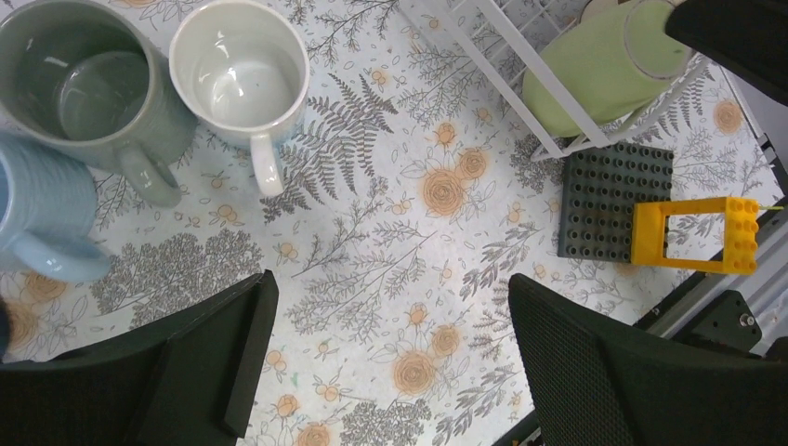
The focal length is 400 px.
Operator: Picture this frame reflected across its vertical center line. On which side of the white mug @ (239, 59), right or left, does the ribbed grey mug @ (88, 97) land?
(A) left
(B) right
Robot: B
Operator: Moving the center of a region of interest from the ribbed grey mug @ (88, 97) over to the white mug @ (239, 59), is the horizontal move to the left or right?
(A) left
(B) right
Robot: B
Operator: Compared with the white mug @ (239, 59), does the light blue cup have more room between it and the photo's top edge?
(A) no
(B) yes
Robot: B
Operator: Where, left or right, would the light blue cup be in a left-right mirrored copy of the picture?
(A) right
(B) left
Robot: A
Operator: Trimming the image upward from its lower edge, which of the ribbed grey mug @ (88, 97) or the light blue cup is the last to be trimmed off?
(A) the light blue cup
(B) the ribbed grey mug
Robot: B
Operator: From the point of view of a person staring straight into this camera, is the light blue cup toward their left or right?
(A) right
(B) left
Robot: A
